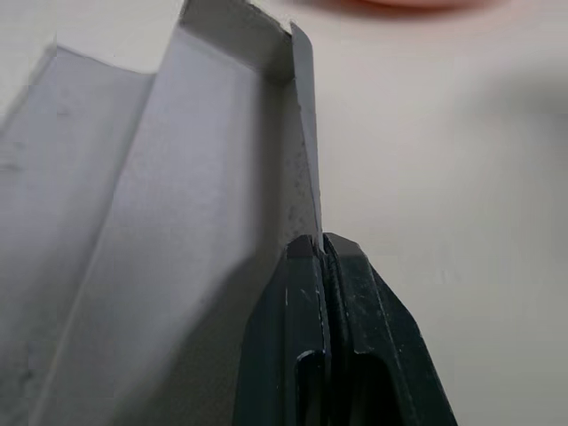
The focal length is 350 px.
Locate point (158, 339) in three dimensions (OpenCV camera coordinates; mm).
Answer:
(-30, 29, 82)

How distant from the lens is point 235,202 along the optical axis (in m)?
0.113

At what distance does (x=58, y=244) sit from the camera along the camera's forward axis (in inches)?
3.45

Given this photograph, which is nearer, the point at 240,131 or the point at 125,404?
the point at 125,404

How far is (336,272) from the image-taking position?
7.2cm

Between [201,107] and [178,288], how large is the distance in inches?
2.79

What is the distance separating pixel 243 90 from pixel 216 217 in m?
0.062

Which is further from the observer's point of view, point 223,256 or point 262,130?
point 262,130

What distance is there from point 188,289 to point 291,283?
36 mm

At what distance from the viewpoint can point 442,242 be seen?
0.122 m

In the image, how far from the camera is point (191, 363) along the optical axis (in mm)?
83

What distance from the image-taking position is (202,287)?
95mm

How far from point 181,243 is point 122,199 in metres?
0.021

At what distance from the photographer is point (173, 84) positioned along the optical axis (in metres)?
0.131

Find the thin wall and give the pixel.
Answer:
(303,134)

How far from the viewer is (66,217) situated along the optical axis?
3.66 inches

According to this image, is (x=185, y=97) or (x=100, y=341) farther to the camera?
(x=185, y=97)

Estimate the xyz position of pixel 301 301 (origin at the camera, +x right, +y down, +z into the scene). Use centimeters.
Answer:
(0.3, 1.6, 6.5)
